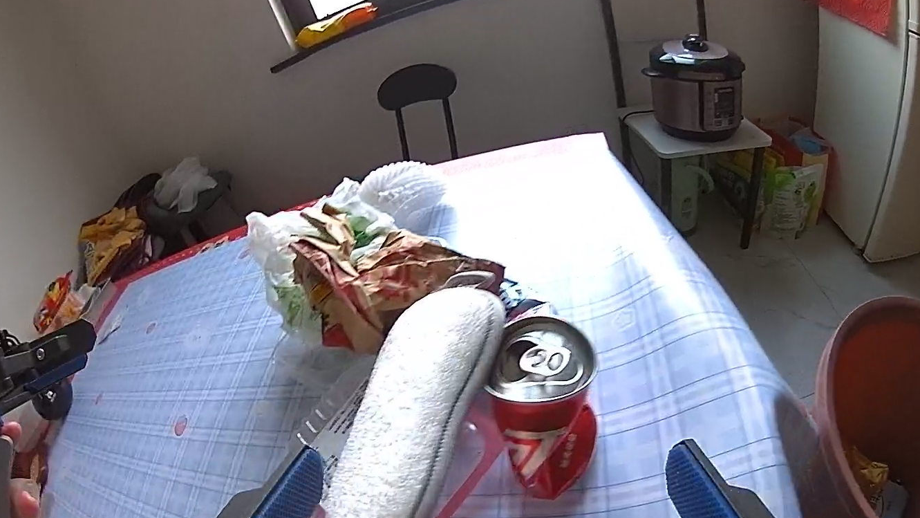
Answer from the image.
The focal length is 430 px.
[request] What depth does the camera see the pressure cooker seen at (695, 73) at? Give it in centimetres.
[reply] I'd estimate 86.2 cm.
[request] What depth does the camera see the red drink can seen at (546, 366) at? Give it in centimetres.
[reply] I'd estimate 19.6 cm.
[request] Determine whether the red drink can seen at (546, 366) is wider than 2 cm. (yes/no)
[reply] yes
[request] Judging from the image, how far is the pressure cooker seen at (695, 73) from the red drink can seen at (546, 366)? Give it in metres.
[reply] Looks like 1.059 m.
